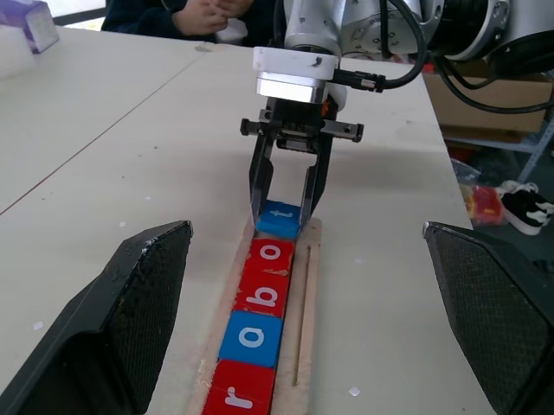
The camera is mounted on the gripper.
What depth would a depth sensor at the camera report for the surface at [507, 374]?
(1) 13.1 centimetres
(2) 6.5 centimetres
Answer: (2)
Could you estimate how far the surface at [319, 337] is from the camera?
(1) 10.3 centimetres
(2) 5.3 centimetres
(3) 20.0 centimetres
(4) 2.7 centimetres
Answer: (3)
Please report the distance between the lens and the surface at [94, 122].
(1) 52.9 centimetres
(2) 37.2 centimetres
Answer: (2)
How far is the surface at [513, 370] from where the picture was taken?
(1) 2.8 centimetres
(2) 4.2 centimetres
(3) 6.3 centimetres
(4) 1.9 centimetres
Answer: (3)
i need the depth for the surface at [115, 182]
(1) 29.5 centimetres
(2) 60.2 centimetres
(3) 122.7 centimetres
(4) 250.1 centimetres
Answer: (1)
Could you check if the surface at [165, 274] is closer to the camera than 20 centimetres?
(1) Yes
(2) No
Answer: (1)
